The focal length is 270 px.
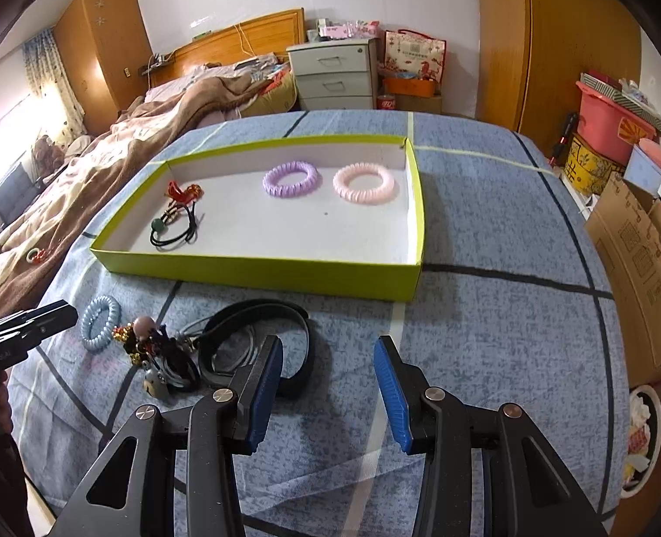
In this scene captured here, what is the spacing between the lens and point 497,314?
0.133m

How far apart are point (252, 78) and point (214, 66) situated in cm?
63.0

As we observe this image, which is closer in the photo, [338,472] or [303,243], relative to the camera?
[338,472]

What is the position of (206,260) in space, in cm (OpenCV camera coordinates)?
(-7.2, -0.5, 14.6)

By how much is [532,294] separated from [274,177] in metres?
0.231

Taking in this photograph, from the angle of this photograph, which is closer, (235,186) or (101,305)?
(101,305)

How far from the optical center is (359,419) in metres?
0.111

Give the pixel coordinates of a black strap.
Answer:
(259, 337)

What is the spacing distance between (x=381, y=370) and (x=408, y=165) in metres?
0.167

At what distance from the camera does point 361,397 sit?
11.8cm

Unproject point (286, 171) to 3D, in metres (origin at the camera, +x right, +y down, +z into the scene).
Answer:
(-0.042, -0.093, 0.245)

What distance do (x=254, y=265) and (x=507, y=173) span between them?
10.02 inches

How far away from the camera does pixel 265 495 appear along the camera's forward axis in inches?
3.49

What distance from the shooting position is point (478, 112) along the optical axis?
121.7 cm

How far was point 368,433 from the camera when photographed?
106 millimetres

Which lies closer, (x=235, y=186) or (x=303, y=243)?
(x=303, y=243)

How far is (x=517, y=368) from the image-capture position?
4.39 inches

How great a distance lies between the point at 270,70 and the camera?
3.897 feet
